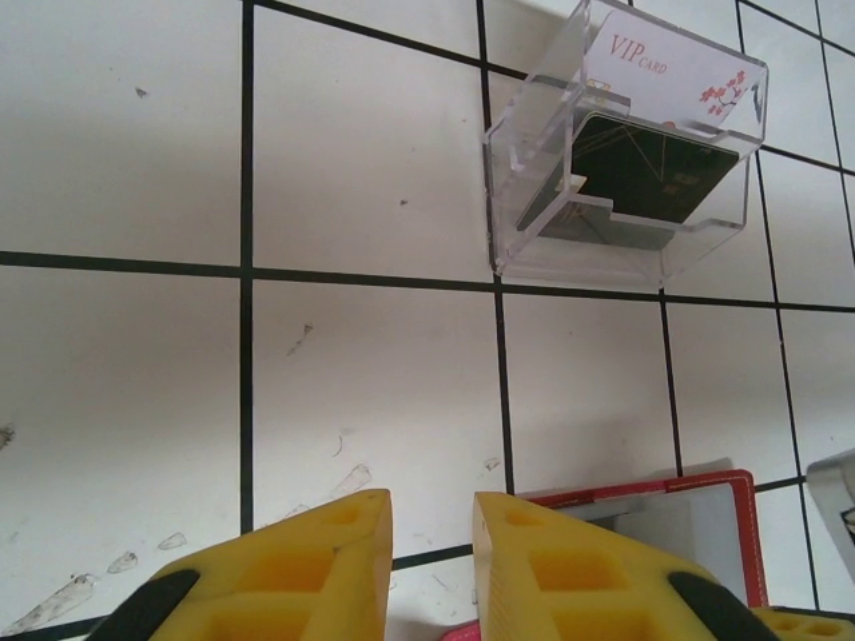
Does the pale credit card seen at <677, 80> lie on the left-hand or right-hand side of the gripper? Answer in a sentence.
Relative to the end effector, the pale credit card seen at <677, 80> falls on the right.
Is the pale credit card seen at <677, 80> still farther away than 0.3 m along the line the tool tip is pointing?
no
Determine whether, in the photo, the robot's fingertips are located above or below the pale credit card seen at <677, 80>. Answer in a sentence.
The robot's fingertips appear below the pale credit card seen at <677, 80> in the photo.
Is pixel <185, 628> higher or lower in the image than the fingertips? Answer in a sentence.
In the image, pixel <185, 628> appears lower than the fingertips.
